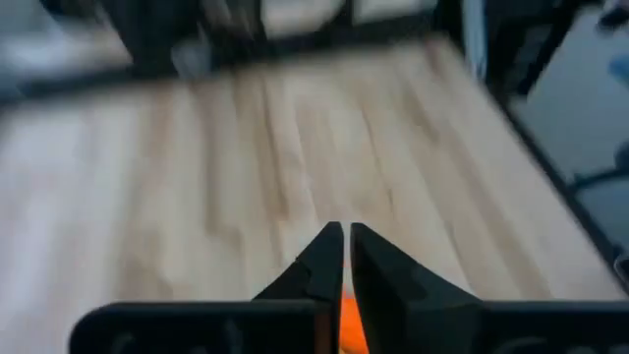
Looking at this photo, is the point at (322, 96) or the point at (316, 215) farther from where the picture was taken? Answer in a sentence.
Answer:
The point at (322, 96) is more distant.
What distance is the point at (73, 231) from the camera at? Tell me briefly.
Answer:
About 416 millimeters.
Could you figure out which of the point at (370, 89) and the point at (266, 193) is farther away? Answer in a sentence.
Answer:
I'd go with the point at (370, 89).
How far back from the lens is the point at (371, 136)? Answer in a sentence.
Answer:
The point at (371, 136) sits about 491 millimeters away.
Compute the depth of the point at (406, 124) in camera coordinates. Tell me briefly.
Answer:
Around 502 millimeters.
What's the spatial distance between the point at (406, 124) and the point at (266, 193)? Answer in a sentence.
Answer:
That's roughly 243 millimeters.
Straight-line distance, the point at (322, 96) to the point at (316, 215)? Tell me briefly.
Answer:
Roughly 230 millimeters in a straight line.
